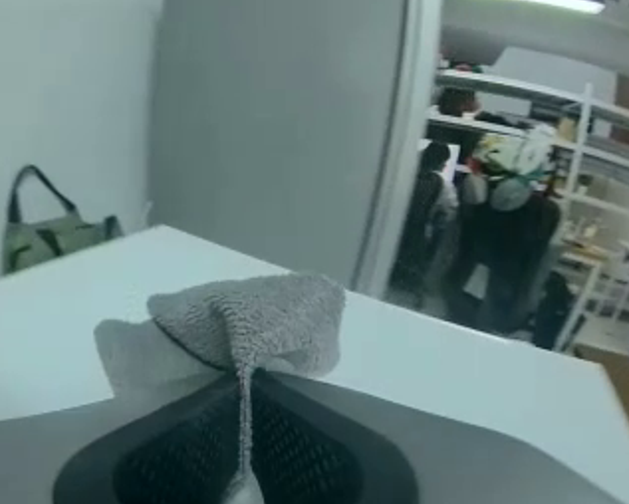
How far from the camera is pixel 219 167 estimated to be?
62.2 centimetres

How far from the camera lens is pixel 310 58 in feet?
1.660

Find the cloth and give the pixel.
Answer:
(251, 314)

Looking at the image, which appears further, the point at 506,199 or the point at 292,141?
the point at 506,199

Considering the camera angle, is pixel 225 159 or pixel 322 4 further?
pixel 225 159

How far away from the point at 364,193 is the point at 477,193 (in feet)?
3.261

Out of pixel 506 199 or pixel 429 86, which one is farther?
pixel 506 199

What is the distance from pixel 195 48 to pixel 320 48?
278 millimetres

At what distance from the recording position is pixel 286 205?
24.52 inches

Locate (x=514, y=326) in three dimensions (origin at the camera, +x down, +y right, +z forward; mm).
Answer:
(404, 1071, 1531)

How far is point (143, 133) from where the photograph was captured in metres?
0.721

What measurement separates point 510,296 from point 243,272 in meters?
1.636

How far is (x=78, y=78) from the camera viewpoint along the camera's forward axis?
0.480 meters

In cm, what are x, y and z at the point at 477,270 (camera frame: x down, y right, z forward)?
(10.7, 83.8, 153.3)

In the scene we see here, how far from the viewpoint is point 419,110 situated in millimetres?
491

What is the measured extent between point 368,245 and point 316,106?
0.942 feet

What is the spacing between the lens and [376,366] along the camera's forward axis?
7.37 inches

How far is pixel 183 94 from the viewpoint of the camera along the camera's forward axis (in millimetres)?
572
